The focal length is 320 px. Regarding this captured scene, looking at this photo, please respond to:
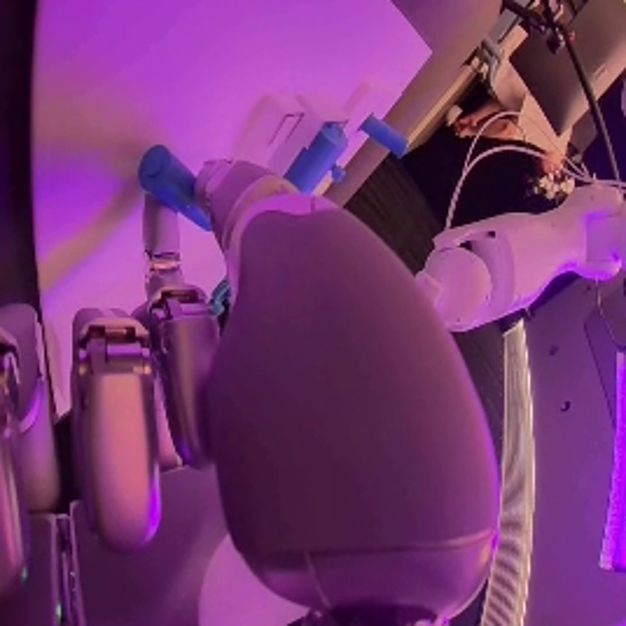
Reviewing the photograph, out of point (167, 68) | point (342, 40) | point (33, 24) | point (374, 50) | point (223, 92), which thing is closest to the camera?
point (33, 24)

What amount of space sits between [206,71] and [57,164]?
0.193ft

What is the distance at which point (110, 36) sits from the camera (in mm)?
55

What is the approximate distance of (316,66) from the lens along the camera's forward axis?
150 mm

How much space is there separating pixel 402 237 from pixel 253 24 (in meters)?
2.132

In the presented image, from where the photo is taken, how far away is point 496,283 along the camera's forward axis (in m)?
0.397

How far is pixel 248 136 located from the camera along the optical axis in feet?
0.498

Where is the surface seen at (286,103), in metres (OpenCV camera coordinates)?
(-0.010, -0.083, 0.142)

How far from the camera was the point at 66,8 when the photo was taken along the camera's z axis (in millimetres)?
40

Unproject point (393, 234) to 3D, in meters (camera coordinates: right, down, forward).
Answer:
(0.532, -0.394, 2.019)

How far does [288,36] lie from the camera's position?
0.114 m

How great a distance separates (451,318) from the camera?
1.279ft

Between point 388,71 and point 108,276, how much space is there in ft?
0.845

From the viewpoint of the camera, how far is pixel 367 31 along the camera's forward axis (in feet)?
0.531

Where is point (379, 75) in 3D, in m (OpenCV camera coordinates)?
(0.063, -0.154, 0.234)

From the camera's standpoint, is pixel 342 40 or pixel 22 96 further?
pixel 342 40

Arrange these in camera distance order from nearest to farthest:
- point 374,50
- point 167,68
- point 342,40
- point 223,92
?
point 167,68 → point 223,92 → point 342,40 → point 374,50

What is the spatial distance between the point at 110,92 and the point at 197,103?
0.041 metres

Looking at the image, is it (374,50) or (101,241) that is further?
(374,50)

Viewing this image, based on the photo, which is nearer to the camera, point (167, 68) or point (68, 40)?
point (68, 40)

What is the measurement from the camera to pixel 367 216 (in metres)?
1.870

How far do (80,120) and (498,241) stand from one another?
463 mm

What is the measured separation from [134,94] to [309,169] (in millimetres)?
122
